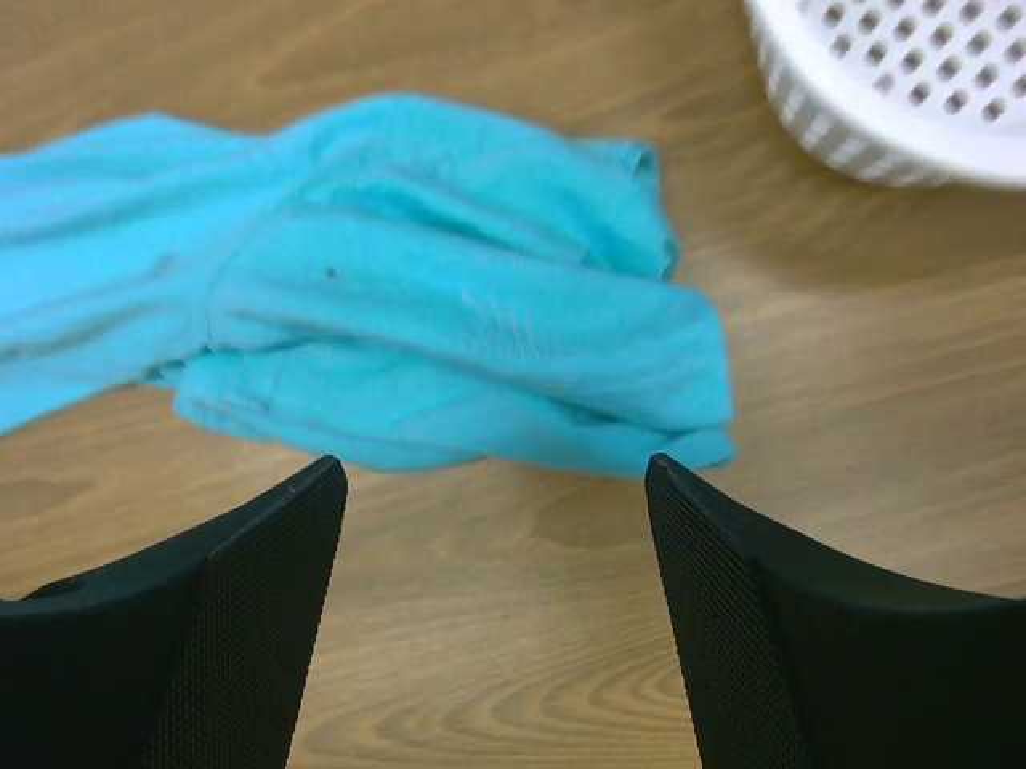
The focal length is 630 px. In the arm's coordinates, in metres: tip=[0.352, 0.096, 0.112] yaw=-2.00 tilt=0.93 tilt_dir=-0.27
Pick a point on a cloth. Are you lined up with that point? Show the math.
Cloth: at (396, 281)
Going straight down, the gripper lands at: (546, 451)
Gap right in the image ≈ -0.048 m
Gap up in the image ≈ 0.059 m
Image right, in the arm's axes = (cos(yaw), sin(yaw)) = (cos(-2.00), sin(-2.00)) = (-0.416, -0.909)
Image up, in the arm's axes = (-sin(yaw), cos(yaw)) = (0.909, -0.416)
Move = gap right × image right + gap up × image up = -0.048 × (-0.416, -0.909) + 0.059 × (0.909, -0.416) = (0.074, 0.019) m
Target = tip + move = (0.352, 0.096) + (0.074, 0.019) = (0.426, 0.115) m
Distance to move = √(0.074² + 0.019²) = 0.076 m
Lined up (within 0.02 m)? 0.076 ≥ 0.02, so no
